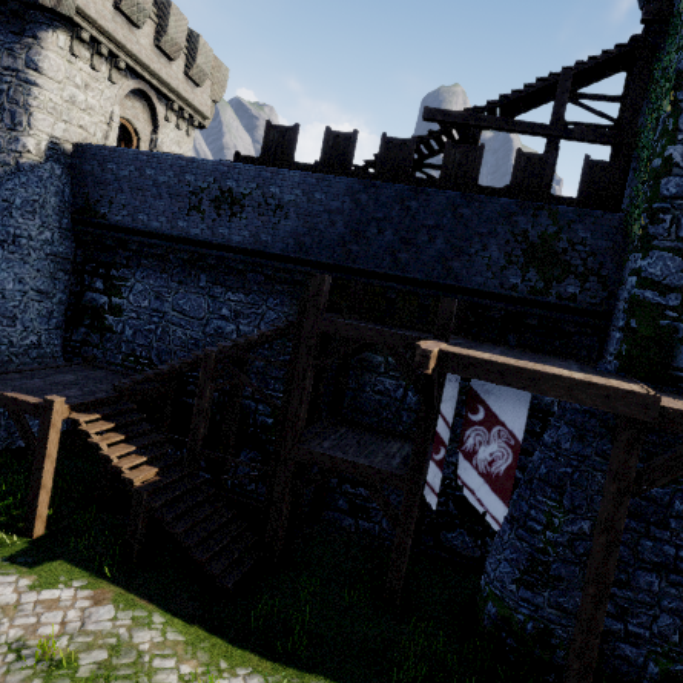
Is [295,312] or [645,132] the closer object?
[645,132]

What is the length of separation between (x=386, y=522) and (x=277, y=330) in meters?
6.95

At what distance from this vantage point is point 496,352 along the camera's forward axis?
10.5 meters

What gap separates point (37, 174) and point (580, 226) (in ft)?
53.9

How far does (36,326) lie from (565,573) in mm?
16389

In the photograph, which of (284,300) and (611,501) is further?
(284,300)

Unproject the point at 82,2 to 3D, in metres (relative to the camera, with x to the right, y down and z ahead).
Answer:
(-8.04, -10.69, 15.57)

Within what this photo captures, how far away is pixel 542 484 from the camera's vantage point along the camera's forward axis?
33.5 feet

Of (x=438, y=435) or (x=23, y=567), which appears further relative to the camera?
(x=23, y=567)

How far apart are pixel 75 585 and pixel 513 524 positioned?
895cm

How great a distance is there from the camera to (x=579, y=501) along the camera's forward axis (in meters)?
9.70

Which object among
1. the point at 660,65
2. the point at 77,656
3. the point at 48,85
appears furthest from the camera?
the point at 48,85

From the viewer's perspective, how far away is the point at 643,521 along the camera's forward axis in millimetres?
9577

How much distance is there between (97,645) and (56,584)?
2044mm

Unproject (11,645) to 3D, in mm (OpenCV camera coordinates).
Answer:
(-5375, 4970, 9008)

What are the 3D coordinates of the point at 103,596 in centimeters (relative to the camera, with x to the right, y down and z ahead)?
(-455, 490, 1038)

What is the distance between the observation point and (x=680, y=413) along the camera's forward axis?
744 cm

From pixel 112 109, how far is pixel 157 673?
18138 millimetres

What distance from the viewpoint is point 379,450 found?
1270 centimetres

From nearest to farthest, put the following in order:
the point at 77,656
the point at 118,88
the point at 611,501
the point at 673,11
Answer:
the point at 611,501, the point at 77,656, the point at 673,11, the point at 118,88

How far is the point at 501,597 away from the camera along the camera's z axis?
405 inches

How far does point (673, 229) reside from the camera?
9704 mm

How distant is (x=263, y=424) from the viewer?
1610 cm
